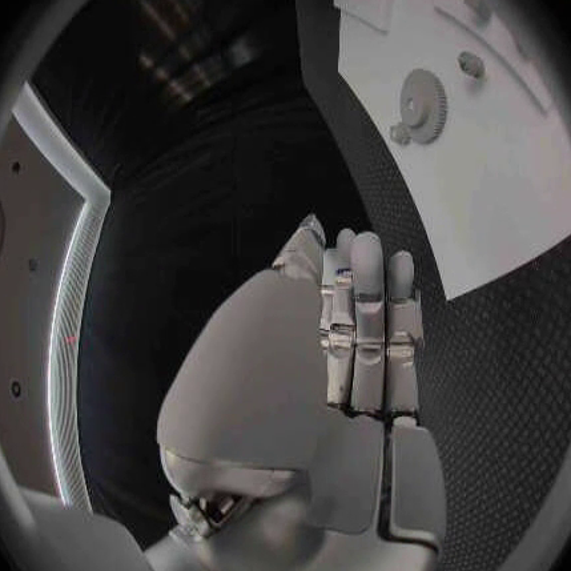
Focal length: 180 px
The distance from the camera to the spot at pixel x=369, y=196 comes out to two hundred ninety-seven millimetres.
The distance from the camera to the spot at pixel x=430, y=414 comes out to one hundred seventy-nine millimetres.
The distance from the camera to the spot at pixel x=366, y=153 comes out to two hundred sixty-four millimetres.
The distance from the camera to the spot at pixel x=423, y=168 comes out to one hundred forty-three millimetres.
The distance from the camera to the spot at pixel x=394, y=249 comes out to two hundred fifty millimetres.
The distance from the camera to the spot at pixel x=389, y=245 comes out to two hundred sixty-four millimetres.
